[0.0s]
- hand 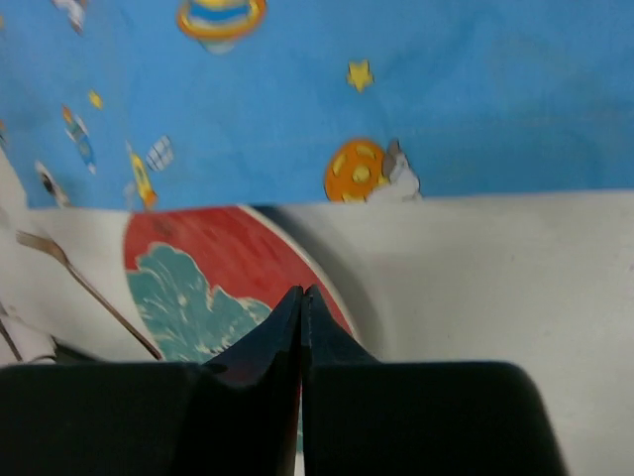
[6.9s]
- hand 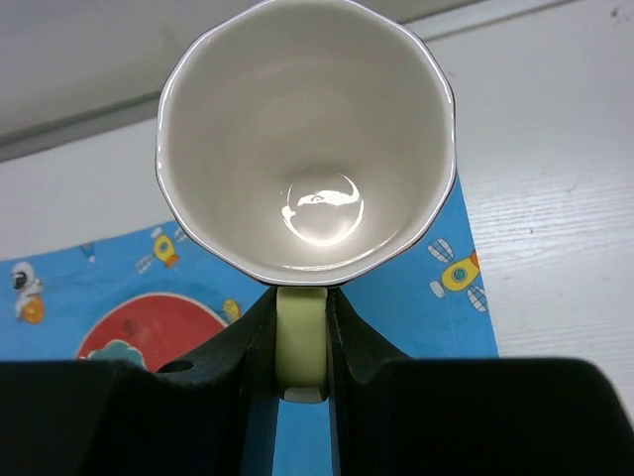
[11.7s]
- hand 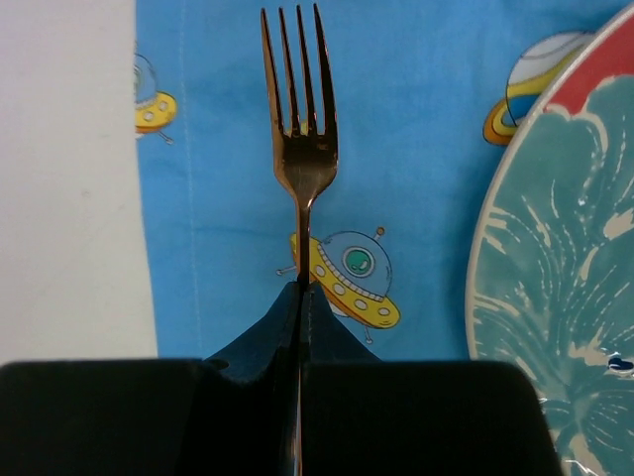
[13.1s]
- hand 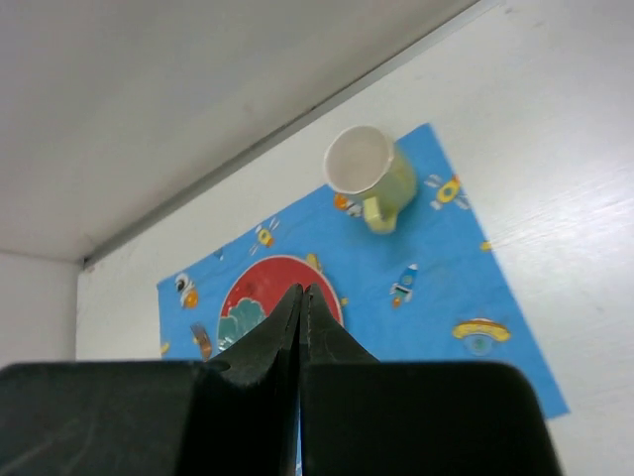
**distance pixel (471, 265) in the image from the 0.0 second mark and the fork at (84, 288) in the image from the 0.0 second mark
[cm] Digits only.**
42.1

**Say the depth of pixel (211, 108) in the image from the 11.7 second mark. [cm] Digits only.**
17.9

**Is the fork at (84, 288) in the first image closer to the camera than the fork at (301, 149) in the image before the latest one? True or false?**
False

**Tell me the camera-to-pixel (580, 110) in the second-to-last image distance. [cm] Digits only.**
11.9

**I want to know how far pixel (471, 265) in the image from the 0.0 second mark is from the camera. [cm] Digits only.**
18.2

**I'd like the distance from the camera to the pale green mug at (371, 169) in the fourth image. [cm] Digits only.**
45.2

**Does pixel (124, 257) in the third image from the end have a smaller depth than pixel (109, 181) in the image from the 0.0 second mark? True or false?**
False

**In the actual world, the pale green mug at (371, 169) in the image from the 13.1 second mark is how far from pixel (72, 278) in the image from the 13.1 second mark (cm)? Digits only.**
80.8

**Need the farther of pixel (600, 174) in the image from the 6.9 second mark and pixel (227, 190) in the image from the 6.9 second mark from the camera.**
pixel (600, 174) in the image from the 6.9 second mark

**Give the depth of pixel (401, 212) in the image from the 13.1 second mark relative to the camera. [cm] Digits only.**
49.6

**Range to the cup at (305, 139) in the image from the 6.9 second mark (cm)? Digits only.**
14.4

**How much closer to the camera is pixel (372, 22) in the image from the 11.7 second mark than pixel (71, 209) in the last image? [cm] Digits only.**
59.7

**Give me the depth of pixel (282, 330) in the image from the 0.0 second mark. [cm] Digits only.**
9.7

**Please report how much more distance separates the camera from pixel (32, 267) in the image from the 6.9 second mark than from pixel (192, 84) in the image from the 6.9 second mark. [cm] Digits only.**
33.6

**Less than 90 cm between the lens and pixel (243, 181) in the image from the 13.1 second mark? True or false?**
True

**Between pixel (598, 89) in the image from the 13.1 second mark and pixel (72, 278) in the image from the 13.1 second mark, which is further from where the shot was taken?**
pixel (72, 278) in the image from the 13.1 second mark

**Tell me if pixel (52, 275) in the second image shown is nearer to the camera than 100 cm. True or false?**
True

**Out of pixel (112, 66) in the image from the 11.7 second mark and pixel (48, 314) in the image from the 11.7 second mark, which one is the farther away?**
pixel (48, 314) in the image from the 11.7 second mark

